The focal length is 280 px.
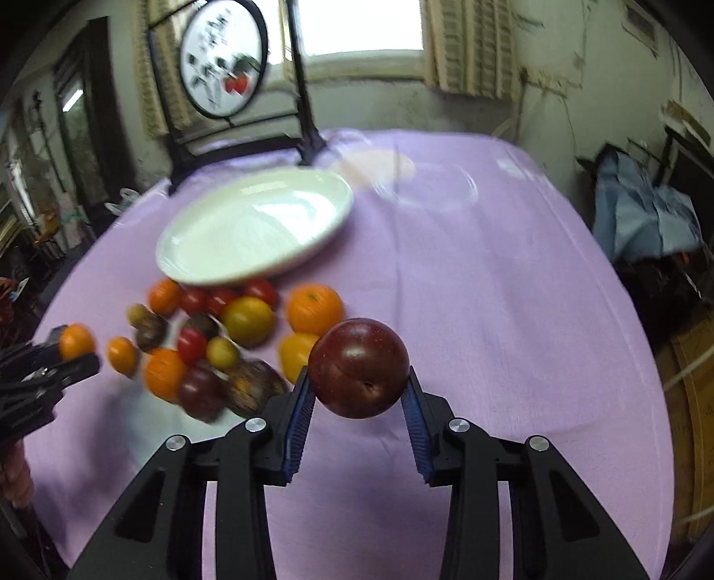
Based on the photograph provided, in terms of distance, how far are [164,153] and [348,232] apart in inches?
58.95

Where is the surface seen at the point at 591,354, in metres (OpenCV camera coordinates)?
(0.203, 0.044, 0.172)

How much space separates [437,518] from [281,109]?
4.230 feet

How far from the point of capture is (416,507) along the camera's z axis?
128mm

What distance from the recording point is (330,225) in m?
0.257

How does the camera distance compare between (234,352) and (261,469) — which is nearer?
(261,469)

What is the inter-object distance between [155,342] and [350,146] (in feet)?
1.586

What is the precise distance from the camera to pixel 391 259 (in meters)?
0.270

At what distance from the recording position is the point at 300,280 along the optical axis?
0.864ft

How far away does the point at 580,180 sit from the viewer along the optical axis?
33.74 inches

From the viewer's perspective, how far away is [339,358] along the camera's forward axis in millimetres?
101

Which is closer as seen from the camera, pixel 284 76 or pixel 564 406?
pixel 564 406

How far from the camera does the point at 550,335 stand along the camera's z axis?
0.627 ft

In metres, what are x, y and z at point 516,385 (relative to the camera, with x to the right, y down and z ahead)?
(0.114, 0.059, 0.169)

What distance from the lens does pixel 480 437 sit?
6.8 cm

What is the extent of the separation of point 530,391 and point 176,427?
0.896 feet

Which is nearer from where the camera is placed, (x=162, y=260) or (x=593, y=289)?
(x=593, y=289)

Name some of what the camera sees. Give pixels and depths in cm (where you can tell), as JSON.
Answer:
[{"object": "dark red plum", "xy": [359, 367], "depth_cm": 9.9}, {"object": "clear glass dish", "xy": [428, 188]}]
